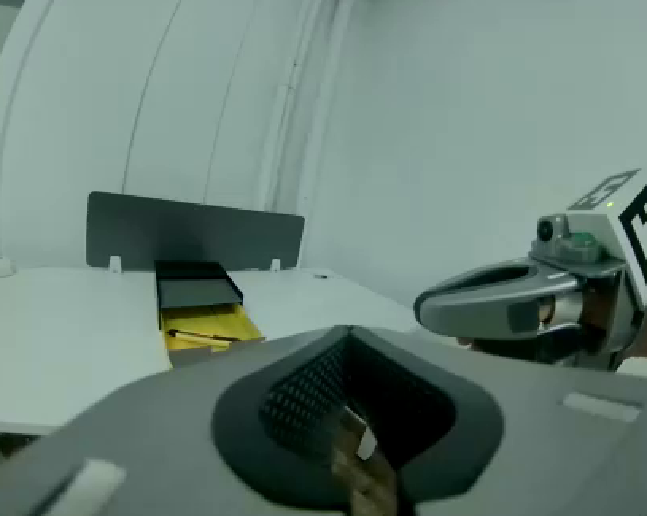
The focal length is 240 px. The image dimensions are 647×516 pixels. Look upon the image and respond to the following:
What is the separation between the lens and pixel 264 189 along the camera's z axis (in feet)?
3.039

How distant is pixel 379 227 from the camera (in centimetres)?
102.8

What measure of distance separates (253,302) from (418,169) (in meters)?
0.787

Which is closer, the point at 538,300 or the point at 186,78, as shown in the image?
the point at 538,300

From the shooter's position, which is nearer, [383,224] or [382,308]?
[382,308]

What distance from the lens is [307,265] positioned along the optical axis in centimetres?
124.8

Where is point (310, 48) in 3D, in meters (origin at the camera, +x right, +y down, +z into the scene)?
(-0.088, -1.025, 0.908)

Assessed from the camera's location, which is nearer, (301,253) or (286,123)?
(286,123)

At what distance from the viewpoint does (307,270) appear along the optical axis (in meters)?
1.153

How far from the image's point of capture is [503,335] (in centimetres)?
12.0

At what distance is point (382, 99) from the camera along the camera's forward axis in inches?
37.89

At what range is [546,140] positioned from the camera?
1.724ft

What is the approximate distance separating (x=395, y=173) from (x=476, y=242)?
1.449 feet

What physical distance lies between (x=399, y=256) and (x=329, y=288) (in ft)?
1.035

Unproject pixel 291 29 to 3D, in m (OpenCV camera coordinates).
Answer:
(-0.180, -1.053, 0.810)

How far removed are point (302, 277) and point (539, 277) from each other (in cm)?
96.4

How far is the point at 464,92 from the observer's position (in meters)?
0.692
